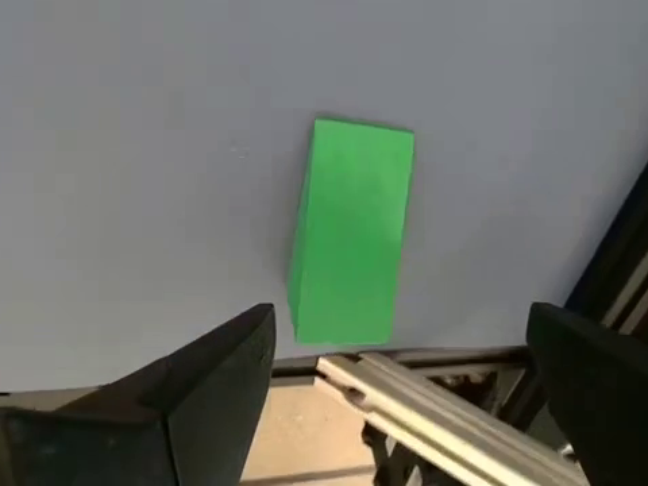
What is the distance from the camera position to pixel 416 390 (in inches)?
7.68

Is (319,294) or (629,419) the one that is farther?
(319,294)

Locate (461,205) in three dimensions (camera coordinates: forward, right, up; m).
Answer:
(0.153, 0.049, 0.013)

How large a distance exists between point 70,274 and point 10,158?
0.137 ft

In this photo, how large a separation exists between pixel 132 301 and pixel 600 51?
174 millimetres

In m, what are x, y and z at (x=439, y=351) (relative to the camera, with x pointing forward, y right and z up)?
(0.203, 0.055, -0.052)

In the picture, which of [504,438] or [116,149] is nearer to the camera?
[116,149]

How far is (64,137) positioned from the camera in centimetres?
12.2

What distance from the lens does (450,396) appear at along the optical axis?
19.6cm

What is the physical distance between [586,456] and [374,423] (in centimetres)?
12.0

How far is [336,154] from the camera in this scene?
0.425ft

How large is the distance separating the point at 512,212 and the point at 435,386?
9.0 centimetres

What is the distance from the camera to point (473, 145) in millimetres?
138

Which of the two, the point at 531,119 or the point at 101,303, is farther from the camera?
the point at 101,303

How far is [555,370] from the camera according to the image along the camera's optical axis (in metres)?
0.089

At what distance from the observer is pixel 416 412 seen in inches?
7.27

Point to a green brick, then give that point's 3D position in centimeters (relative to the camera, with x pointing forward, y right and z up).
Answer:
[353, 231], at (14.1, 1.0, 0.4)

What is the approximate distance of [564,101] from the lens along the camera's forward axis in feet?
0.435
